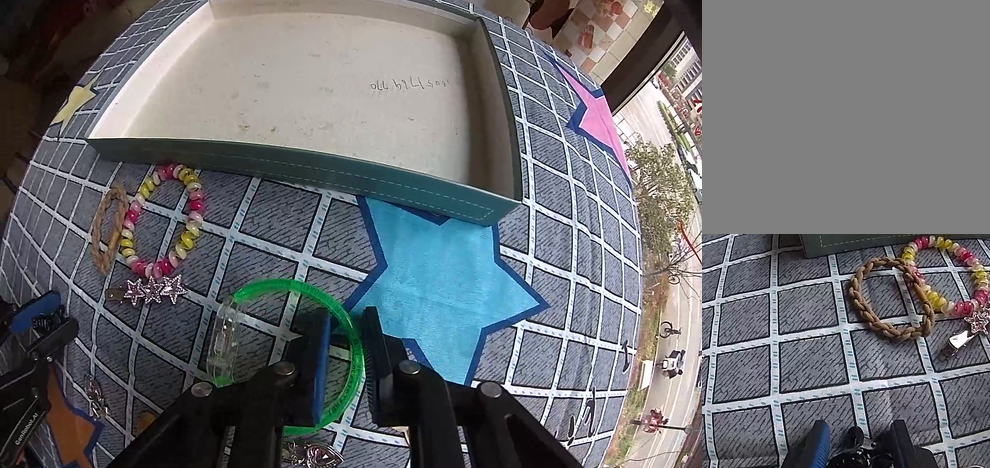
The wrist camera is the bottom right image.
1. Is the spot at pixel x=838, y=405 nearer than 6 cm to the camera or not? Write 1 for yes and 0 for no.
0
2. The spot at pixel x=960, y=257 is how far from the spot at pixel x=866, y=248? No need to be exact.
Roughly 7 cm.
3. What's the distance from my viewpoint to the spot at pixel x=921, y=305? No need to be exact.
Roughly 16 cm.
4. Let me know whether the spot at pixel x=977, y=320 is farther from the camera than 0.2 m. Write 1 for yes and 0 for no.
0
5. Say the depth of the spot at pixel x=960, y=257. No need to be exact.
Roughly 18 cm.
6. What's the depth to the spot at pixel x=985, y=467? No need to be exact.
Roughly 11 cm.
